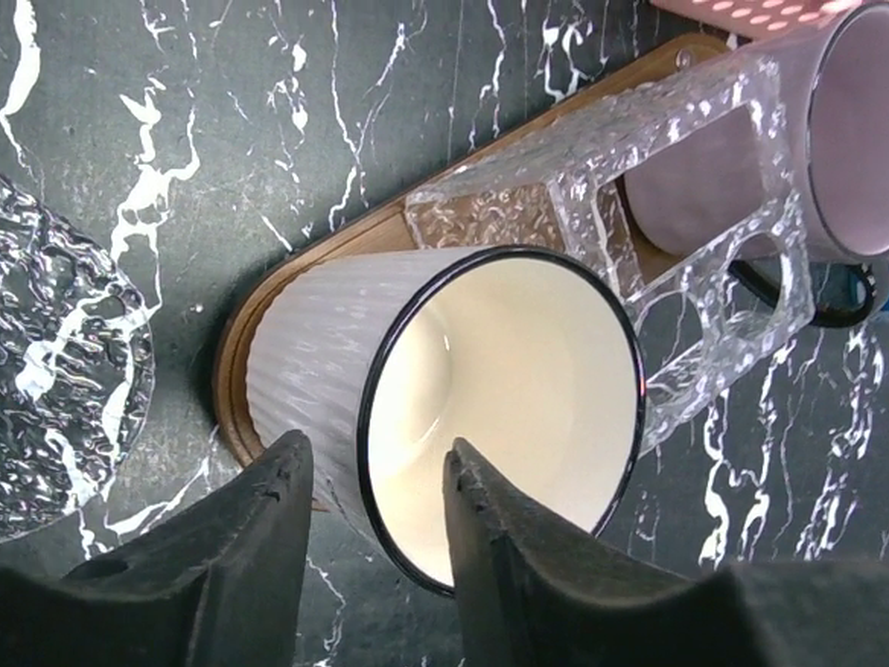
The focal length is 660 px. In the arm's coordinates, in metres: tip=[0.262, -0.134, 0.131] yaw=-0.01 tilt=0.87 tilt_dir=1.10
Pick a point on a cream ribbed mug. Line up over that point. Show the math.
Cream ribbed mug: pixel (498, 411)
Spot straight below the gripper: (256, 395)
Error right in the picture ≈ 0.061 m
Error up in the picture ≈ -0.001 m
Picture right, in the arm's axes = (cos(yaw), sin(yaw)) = (cos(-0.01), sin(-0.01)) = (1.000, -0.010)
Picture up, in the arm's axes = (-sin(yaw), cos(yaw)) = (0.010, 1.000)
Move = error right * picture right + error up * picture up = 0.061 * (1.000, -0.010) + (-0.001) * (0.010, 1.000) = (0.061, -0.002) m
Goal = tip + move = (0.262, -0.134) + (0.061, -0.002) = (0.323, -0.136) m
Distance to move = sqrt(0.061^2 + (-0.002)^2) = 0.061 m
Lined up already (within 0.02 m)? 0.061 >= 0.02, so no
